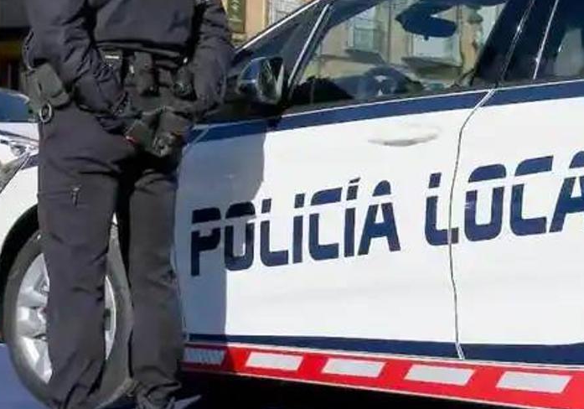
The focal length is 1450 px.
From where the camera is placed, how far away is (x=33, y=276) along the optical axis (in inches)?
213

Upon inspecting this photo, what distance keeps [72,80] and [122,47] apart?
252mm

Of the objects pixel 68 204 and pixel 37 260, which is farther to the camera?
pixel 37 260

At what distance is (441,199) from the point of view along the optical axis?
443 centimetres

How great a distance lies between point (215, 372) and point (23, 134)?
12.3 meters

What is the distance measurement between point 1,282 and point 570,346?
2328 millimetres

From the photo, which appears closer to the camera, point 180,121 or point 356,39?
point 180,121

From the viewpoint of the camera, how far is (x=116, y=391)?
515 cm

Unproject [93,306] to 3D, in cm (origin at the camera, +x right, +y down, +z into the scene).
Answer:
(-56, 29, 415)

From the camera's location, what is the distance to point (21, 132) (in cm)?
1699

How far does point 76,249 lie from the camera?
4123mm

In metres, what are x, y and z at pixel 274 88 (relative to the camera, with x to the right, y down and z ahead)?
(-0.06, -0.39, 4.90)

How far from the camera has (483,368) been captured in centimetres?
440

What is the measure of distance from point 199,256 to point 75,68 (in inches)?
46.5

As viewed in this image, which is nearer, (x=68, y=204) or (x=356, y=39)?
(x=68, y=204)

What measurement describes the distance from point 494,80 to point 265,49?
1.03 meters

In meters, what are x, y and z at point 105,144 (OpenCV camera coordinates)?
(-0.53, -0.17, 4.12)

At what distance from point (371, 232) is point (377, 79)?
56 cm

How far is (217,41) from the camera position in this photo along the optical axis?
4410 millimetres

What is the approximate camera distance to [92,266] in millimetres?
4146

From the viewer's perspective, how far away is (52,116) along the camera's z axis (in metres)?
4.11
